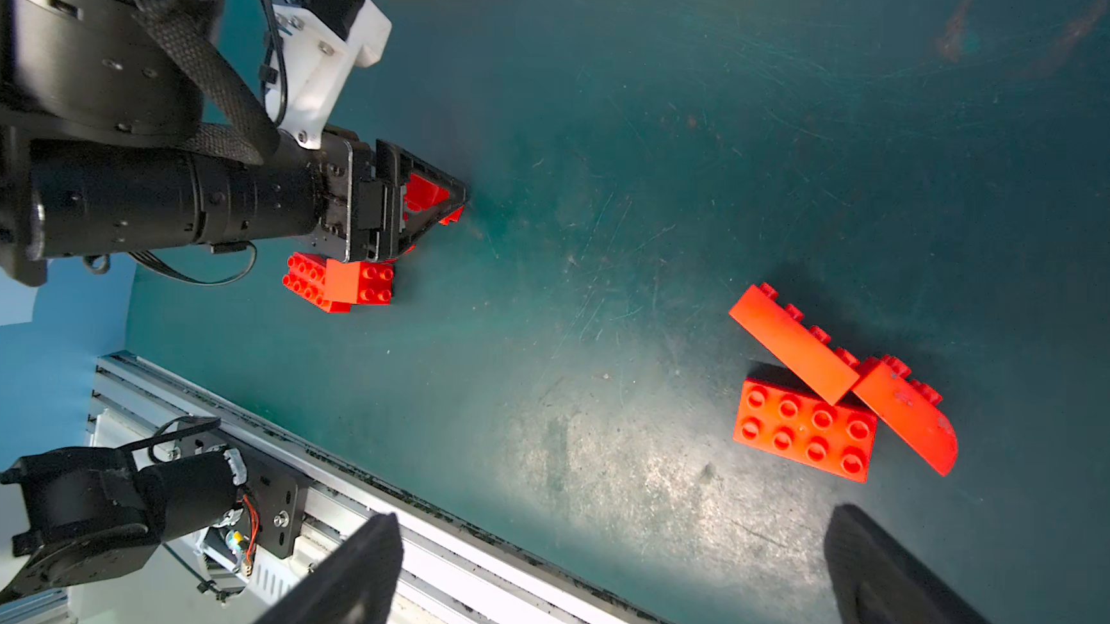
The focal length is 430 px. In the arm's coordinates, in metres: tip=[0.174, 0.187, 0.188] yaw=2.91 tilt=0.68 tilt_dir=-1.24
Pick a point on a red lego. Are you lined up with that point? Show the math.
Red lego: pixel (789, 423)
Going straight down, the gripper lands at: (707, 411)
Error right in the image ≈ 0.044 m
Error up in the image ≈ -0.001 m
Image right, in the arm's axes = (cos(yaw), sin(yaw)) = (cos(2.91), sin(2.91)) = (-0.973, 0.230)
Image up, in the arm's axes = (-sin(yaw), cos(yaw)) = (-0.230, -0.973)
Move = error right × image right + error up × image up = 0.044 × (-0.973, 0.230) + (-0.001) × (-0.230, -0.973) = (-0.043, 0.011) m
Target = tip + move = (0.174, 0.187) + (-0.043, 0.011) = (0.131, 0.198) m
Distance to move = √((-0.043)² + 0.011²) = 0.044 m
Lined up (within 0.02 m)? 0.044 ≥ 0.02, so no
